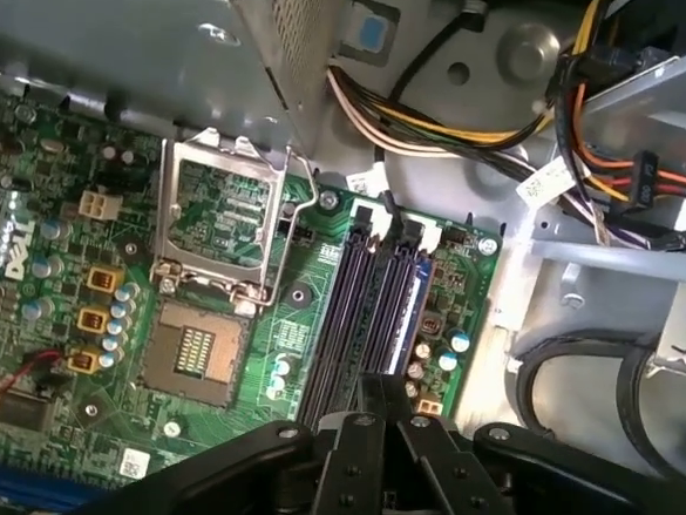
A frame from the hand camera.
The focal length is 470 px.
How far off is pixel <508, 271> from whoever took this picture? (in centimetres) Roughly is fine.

Roughly 21 centimetres.

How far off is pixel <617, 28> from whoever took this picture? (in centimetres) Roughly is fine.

Roughly 16 centimetres.

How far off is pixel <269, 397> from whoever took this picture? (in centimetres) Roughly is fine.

Roughly 21 centimetres.

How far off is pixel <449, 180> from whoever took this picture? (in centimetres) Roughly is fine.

Roughly 21 centimetres.

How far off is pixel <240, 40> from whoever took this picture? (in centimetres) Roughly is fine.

Roughly 7 centimetres.

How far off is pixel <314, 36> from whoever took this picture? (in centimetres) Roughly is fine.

Roughly 13 centimetres.

